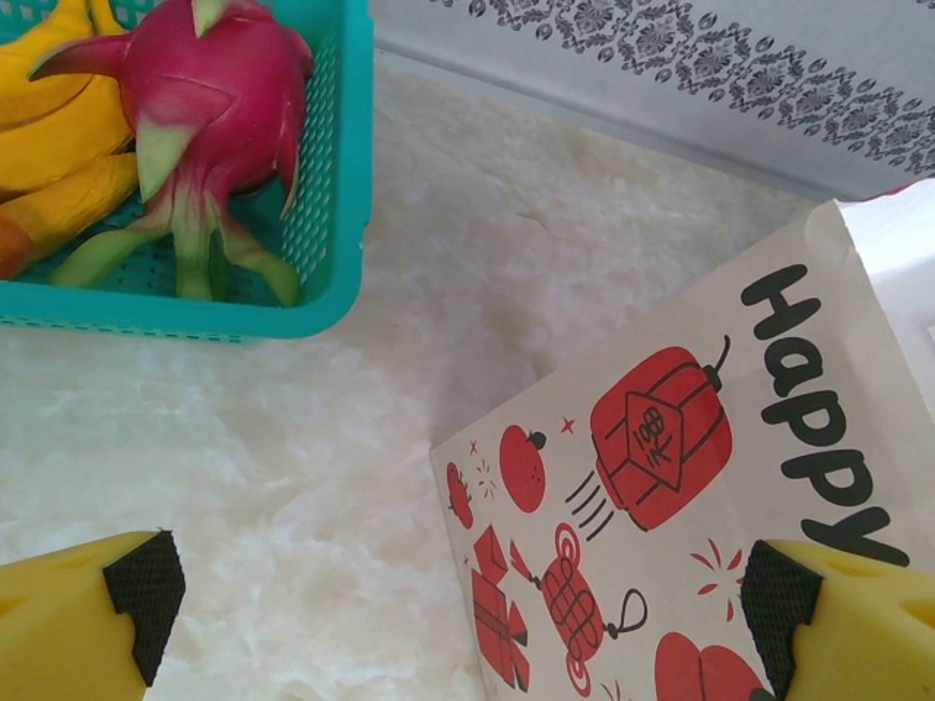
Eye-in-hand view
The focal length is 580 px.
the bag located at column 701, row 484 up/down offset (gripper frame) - down: 3.0 cm
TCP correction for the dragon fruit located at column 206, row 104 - left: 12.6 cm, then up: 6.0 cm
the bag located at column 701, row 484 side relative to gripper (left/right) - right
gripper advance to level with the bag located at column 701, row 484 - 5.9 cm
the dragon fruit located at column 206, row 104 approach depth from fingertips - 23.6 cm
